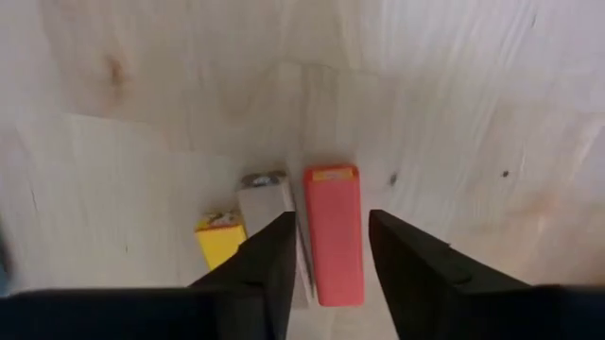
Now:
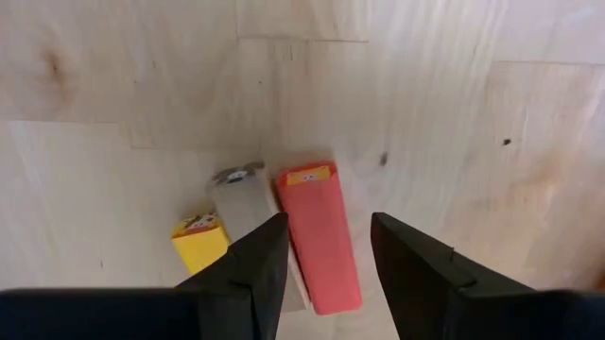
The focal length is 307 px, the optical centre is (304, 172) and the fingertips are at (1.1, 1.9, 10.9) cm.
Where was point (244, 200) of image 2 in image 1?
[264, 202]
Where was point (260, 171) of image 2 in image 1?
[282, 179]
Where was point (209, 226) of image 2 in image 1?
[230, 223]
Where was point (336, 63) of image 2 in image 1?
[360, 90]
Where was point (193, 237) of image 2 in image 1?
[215, 232]
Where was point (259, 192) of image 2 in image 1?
[279, 197]
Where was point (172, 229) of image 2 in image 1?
[196, 223]
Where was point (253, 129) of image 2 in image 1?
[281, 141]
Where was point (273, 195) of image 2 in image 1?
[291, 201]
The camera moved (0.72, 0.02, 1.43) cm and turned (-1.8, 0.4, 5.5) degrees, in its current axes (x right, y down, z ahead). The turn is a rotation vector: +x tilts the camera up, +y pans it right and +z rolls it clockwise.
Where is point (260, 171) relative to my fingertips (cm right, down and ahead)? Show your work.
Match in image 1: (282, 179)
Lens distortion: small
Without the rotation = (282, 179) rotated by (1.8, -0.4, -5.5) degrees = (280, 172)
Disparity in x = 280 - 260 = 20 px
Pixels from centre = 280 - 304 = -24 px
Depth = (focal length · move right - pixels from centre · move ahead) / disparity = (307 · 0.72 - (-24) · 1.43) / 20 = (221.04 - (-34.32)) / 20 = 255.36 / 20 = 12.8 cm
Right of the camera = (x - centre x) · depth / focal length = (260 - 304) · 12.8 / 307 = -1.8 cm
Down from the camera = (y - centre y) · depth / focal length = (171 - 172) · 12.8 / 307 = 0.0 cm
From the fingertips = (right, down, depth) - fingertips = (-1.8, 0.0, 12.8) - (1.1, 1.9, 10.9) = (-2.9, -1.9, 1.9) cm
Is that point where the fingertips would close? no
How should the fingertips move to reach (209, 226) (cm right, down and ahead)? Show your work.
Match in image 1: (230, 223)
Lens distortion: small
Without the rotation = (230, 223) rotated by (1.8, -0.4, -5.5) degrees = (233, 220)
Disparity in x = 233 - 209 = 24 px
Pixels from centre = 233 - 304 = -71 px
Depth = (focal length · move right - pixels from centre · move ahead) / disparity = (307 · 0.72 - (-71) · 1.43) / 24 = (221.04 - (-101.53)) / 24 = 322.57 / 24 = 13.4 cm
Right of the camera = (x - centre x) · depth / focal length = (209 - 304) · 13.4 / 307 = -4.1 cm
Down from the camera = (y - centre y) · depth / focal length = (226 - 172) · 13.4 / 307 = 2.4 cm
From the fingertips = (right, down, depth) - fingertips = (-4.1, 2.4, 13.4) - (1.1, 1.9, 10.9) = (-5.2, 0.5, 2.5) cm
Is that point where the fingertips would close? no
